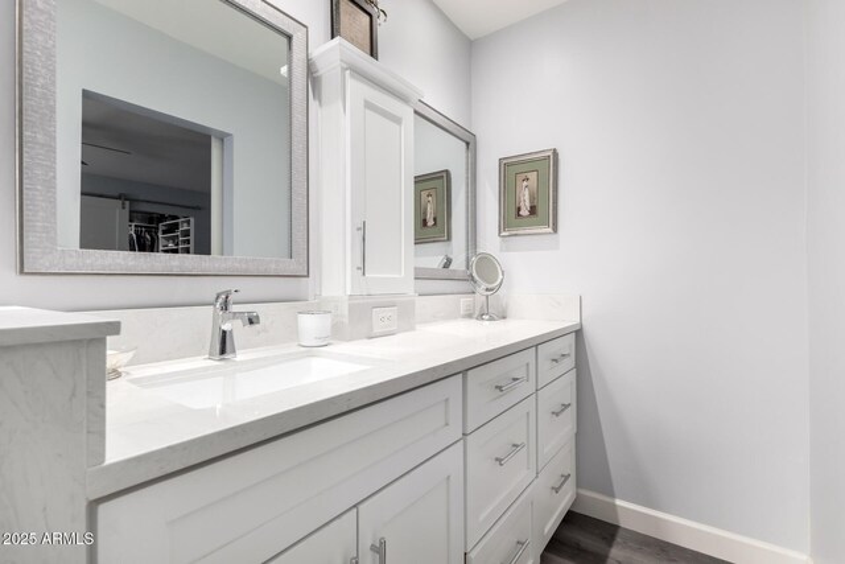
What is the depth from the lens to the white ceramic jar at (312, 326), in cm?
119.6
